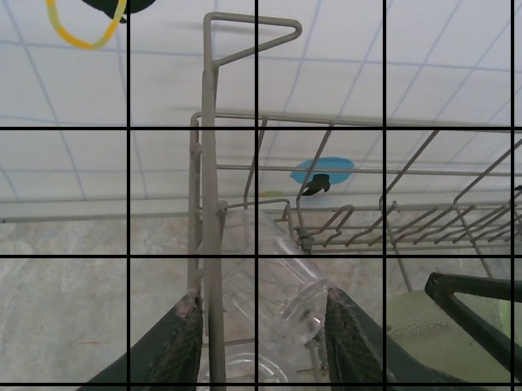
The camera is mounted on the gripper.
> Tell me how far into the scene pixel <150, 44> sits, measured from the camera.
10.2 inches
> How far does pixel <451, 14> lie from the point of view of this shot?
10.9 inches
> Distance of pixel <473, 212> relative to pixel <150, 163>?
18.0 inches
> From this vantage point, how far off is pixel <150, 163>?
14.7 inches
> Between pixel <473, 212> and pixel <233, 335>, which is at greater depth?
pixel <473, 212>
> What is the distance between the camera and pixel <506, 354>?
6.6 inches
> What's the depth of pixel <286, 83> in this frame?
12.2 inches
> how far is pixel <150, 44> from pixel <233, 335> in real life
10.8 inches
